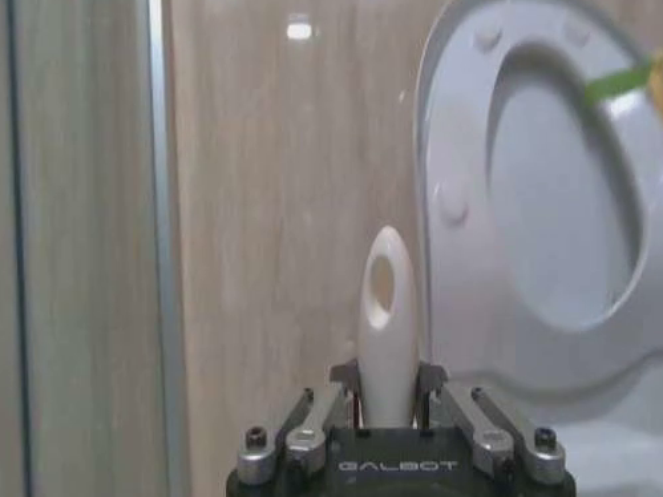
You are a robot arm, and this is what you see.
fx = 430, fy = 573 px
> What's the z-distance of the lid at (565, 213) from the camera (centimeters)?
58.5 centimetres
> Report the point-to-point distance between pixel (571, 347) and the lid at (565, 213). I need it in centimeters.
17.2 centimetres
> Tell me how far it is between pixel (233, 431) and pixel (463, 162). I need it in centimeters.
55.0 centimetres
> How far back from the lens is pixel (571, 347) (centimeters)?
47.8 centimetres
> please estimate depth for pixel (164, 451)
I need it in centimeters.
79.7 centimetres
